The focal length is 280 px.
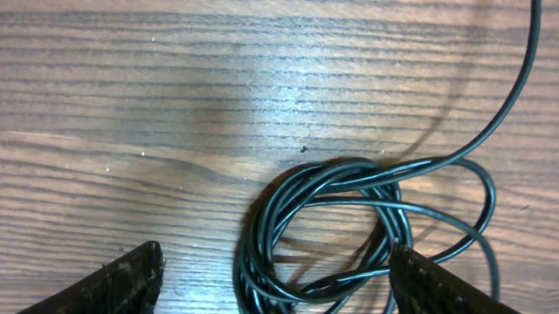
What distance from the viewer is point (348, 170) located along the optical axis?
16.0cm

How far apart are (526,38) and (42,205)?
0.298 metres

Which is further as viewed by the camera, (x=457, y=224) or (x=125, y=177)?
(x=457, y=224)

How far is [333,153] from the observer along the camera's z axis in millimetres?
166

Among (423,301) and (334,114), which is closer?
(423,301)

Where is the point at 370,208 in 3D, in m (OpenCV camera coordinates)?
(0.056, 0.031, 0.175)

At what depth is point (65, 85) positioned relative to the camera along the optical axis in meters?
0.139

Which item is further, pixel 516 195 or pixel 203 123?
pixel 516 195

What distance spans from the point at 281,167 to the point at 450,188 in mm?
112

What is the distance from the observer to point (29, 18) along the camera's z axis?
13.3 centimetres

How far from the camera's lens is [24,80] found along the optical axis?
5.33 inches

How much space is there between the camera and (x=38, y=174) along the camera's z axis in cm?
14.1

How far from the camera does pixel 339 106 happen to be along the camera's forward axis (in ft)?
0.537

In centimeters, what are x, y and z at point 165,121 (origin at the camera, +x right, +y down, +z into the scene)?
(-6.0, -1.9, 14.9)

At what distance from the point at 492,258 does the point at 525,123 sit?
9.5 centimetres

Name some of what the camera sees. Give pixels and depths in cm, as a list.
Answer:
- coil [332, 227]: 17.2 cm

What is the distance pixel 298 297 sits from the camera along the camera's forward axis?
0.506 feet

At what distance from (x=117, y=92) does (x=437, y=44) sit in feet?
0.598
